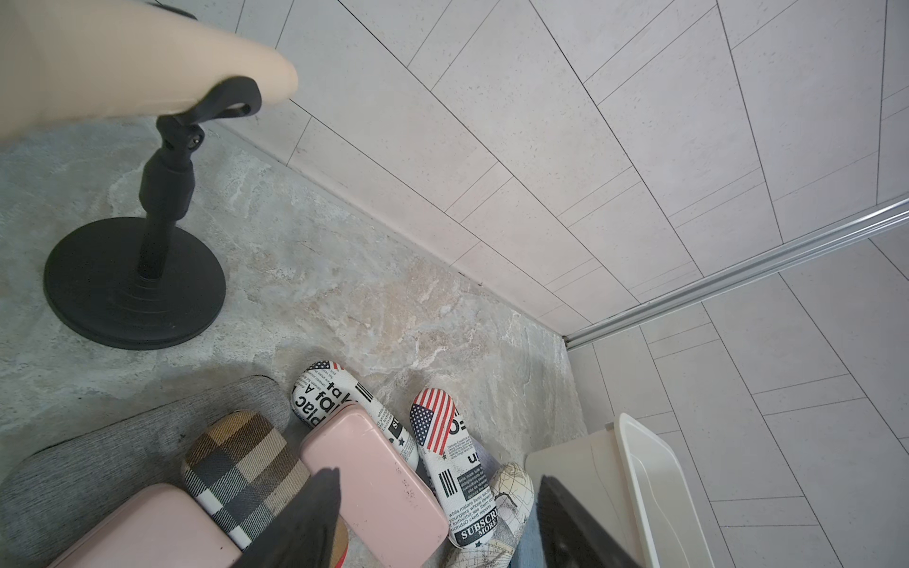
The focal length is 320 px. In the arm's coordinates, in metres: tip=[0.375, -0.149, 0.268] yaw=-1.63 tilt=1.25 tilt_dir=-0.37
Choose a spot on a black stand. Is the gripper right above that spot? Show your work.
Black stand: pixel (134, 279)
Spot straight below the gripper: (237, 524)
Error right in the picture ~ -0.125 m
Error up in the picture ~ 0.150 m
Picture right, in the arm's axes = (cos(yaw), sin(yaw)) = (cos(-1.63), sin(-1.63)) = (-0.059, -0.998)
Picture up, in the arm's axes = (-sin(yaw), cos(yaw)) = (0.998, -0.059)
Move = error right * picture right + error up * picture up = -0.125 * (-0.059, -0.998) + 0.150 * (0.998, -0.059) = (0.157, 0.116) m
Target = tip + move = (0.375, -0.149) + (0.157, 0.116) = (0.532, -0.033) m
Distance to move = sqrt(0.157**2 + 0.116**2) = 0.195 m
Lined up (within 0.02 m)? 0.195 >= 0.02, so no
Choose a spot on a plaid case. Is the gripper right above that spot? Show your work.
Plaid case: pixel (244, 472)
Spot straight below the gripper: (237, 524)
Error right in the picture ~ -0.008 m, ignoring height (the point only appears right of the landing spot because of the viewpoint)
Error up in the picture ~ 0.028 m
Picture right, in the arm's axes = (cos(yaw), sin(yaw)) = (cos(-1.63), sin(-1.63)) = (-0.059, -0.998)
Picture up, in the arm's axes = (-sin(yaw), cos(yaw)) = (0.998, -0.059)
Move = error right * picture right + error up * picture up = -0.008 * (-0.059, -0.998) + 0.028 * (0.998, -0.059) = (0.028, 0.006) m
Target = tip + move = (0.375, -0.149) + (0.028, 0.006) = (0.403, -0.143) m
Distance to move = sqrt(0.028**2 + 0.006**2) = 0.029 m
Lined up (within 0.02 m)? 0.029 >= 0.02, so no
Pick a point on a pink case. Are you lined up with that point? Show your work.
Pink case: pixel (393, 513)
Spot straight below the gripper: (237, 524)
Error right in the picture ~ 0.133 m
Error up in the picture ~ 0.015 m
Picture right, in the arm's axes = (cos(yaw), sin(yaw)) = (cos(-1.63), sin(-1.63)) = (-0.059, -0.998)
Picture up, in the arm's axes = (-sin(yaw), cos(yaw)) = (0.998, -0.059)
Move = error right * picture right + error up * picture up = 0.133 * (-0.059, -0.998) + 0.015 * (0.998, -0.059) = (0.007, -0.134) m
Target = tip + move = (0.375, -0.149) + (0.007, -0.134) = (0.382, -0.283) m
Distance to move = sqrt(0.007**2 + (-0.134)**2) = 0.134 m
Lined up (within 0.02 m)? 0.134 >= 0.02, so no
